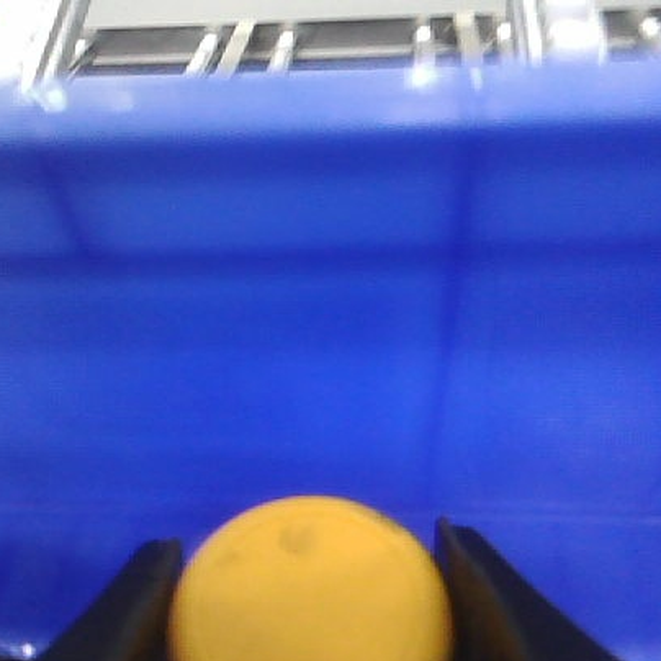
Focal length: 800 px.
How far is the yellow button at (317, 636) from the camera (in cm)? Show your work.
Real size ≈ 3.5 cm
Endpoints: (169, 636), (450, 636)
Size in pixels = 450 − 169 = 281 px
Depth = focal length × real size / size in pixels = 800 × 3.5 / 281 = 10.0 cm
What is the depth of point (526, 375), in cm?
18.9
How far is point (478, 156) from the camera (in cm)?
13.5
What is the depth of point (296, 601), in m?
0.102
